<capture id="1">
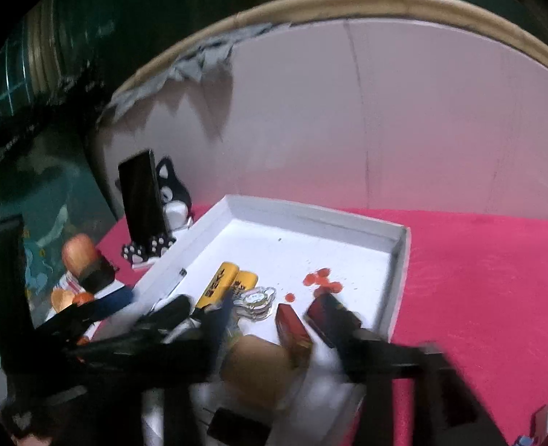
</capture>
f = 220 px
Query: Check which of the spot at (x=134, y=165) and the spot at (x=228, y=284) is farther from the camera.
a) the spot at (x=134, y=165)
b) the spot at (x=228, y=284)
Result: a
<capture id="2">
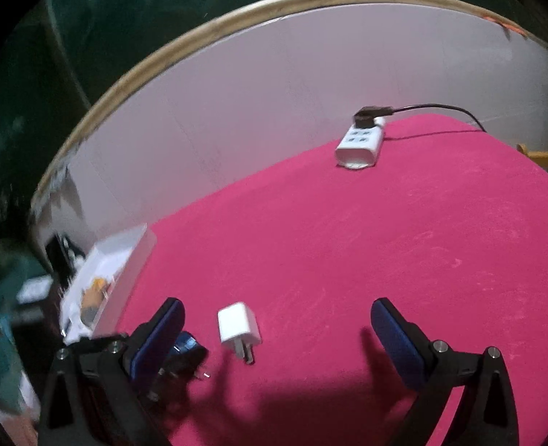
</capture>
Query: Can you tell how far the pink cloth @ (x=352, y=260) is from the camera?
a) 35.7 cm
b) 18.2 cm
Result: b
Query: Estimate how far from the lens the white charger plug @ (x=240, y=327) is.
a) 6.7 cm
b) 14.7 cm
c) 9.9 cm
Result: b
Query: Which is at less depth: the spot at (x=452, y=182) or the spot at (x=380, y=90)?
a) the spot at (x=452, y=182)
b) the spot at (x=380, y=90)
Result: a
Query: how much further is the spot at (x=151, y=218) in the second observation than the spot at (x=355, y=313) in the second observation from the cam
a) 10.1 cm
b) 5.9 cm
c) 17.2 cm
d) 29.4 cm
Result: d
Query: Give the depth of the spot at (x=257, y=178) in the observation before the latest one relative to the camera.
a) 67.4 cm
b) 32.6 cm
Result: b
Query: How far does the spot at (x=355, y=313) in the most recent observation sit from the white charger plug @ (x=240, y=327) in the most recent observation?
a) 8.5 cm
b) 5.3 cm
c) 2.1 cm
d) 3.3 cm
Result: a
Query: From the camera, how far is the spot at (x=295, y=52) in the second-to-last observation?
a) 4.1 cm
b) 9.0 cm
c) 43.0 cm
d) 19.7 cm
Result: d
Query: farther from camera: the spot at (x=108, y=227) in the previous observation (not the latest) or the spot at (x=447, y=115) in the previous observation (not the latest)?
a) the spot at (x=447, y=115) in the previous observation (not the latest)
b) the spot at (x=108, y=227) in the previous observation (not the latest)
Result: b
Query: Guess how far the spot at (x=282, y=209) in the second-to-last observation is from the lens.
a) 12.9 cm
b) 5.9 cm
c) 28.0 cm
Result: c
